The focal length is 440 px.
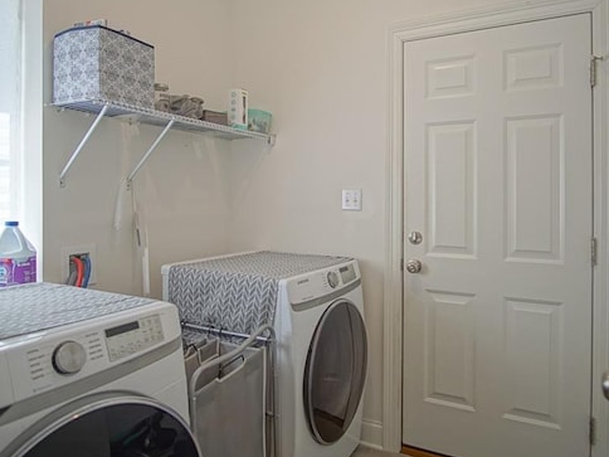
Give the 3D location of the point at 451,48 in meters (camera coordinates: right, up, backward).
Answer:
(0.67, 0.83, -1.99)

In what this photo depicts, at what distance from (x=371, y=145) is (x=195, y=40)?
1.07 metres

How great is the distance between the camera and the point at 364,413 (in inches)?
88.9

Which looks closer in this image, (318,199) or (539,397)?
(539,397)

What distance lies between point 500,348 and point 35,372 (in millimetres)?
1785

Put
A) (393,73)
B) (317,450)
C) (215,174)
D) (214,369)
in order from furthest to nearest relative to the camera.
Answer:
1. (215,174)
2. (393,73)
3. (317,450)
4. (214,369)

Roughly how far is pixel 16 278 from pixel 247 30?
1752 mm

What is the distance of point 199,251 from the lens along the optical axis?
2399mm

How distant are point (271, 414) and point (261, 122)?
1.44 m

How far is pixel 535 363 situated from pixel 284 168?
1.53 metres

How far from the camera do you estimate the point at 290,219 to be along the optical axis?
242 cm

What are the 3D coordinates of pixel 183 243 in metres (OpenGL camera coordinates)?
(-0.62, -0.08, -2.29)

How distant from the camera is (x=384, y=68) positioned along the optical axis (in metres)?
2.13

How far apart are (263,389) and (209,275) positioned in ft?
1.62

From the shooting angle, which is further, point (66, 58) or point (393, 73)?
point (393, 73)

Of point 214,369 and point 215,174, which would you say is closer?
point 214,369

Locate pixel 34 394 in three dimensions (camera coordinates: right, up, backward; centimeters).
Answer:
(-49, -30, -84)

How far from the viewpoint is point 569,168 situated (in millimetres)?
1782

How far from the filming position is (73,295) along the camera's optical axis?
1.33 meters

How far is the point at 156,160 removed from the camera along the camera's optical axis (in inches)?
83.8

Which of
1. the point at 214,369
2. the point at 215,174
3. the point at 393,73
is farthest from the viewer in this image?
the point at 215,174

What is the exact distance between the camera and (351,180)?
2.24 m

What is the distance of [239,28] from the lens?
2.54 meters
